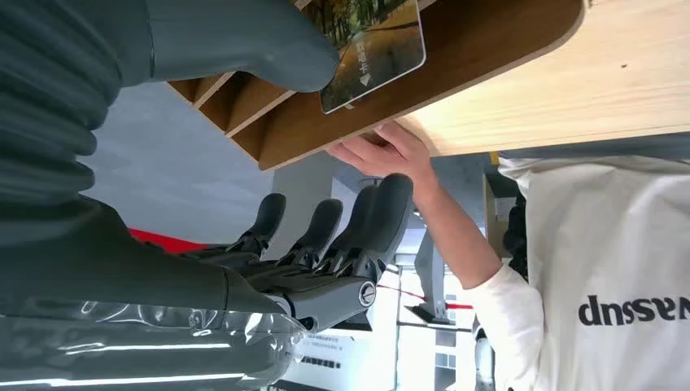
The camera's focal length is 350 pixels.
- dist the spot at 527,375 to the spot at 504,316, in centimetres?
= 9.3
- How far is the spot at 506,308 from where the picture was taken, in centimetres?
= 50.9
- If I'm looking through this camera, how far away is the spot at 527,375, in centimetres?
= 50.9
